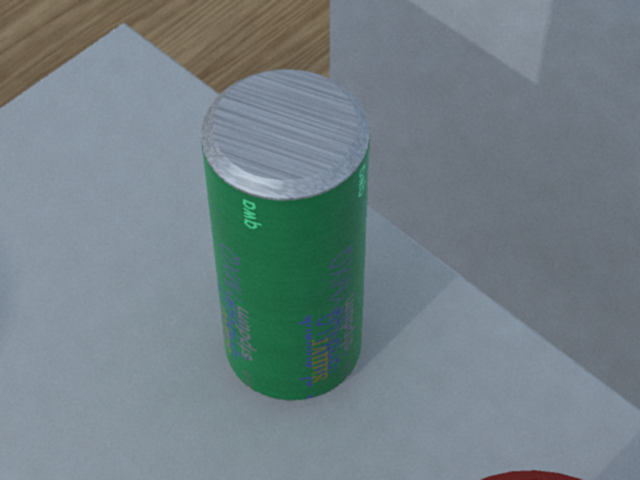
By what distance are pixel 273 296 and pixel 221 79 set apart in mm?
1341

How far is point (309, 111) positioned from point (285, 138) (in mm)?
13

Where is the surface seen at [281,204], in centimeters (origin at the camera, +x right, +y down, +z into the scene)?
(-1.2, -1.1, 42.3)

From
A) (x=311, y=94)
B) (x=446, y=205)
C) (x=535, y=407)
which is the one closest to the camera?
(x=311, y=94)

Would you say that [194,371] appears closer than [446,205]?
Yes

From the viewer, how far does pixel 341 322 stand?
492mm

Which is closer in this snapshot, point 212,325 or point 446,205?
point 212,325

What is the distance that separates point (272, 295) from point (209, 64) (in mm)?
1362

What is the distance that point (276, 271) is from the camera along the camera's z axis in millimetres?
453

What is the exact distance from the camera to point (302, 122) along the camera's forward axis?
1.422 ft

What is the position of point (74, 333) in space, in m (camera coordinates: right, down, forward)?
(-0.097, 0.037, 0.546)

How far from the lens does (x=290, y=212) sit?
0.427 meters

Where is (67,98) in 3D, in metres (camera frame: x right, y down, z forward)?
(-0.112, -0.063, 0.618)

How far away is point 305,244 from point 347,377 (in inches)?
4.03

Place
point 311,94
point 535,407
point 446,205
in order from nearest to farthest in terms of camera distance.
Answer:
1. point 311,94
2. point 535,407
3. point 446,205

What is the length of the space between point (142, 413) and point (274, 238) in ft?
0.398

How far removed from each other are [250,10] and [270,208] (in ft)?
4.798

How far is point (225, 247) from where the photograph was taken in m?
0.459

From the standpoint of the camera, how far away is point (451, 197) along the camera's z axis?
83.1 centimetres

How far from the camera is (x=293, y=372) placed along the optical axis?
1.660ft

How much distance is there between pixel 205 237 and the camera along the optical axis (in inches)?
22.56

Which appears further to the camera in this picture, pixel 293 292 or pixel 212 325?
pixel 212 325

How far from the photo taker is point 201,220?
578 mm
